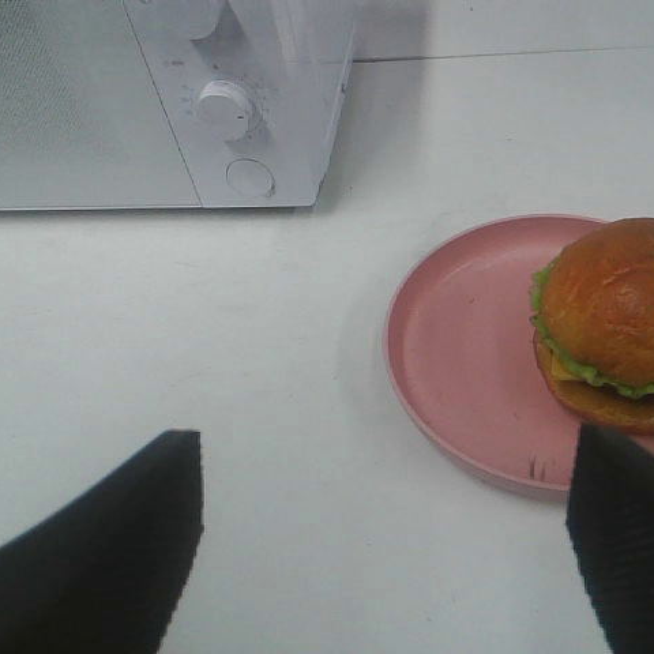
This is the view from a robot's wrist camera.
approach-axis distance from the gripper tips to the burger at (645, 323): 205 mm
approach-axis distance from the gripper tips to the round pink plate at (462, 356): 298 mm
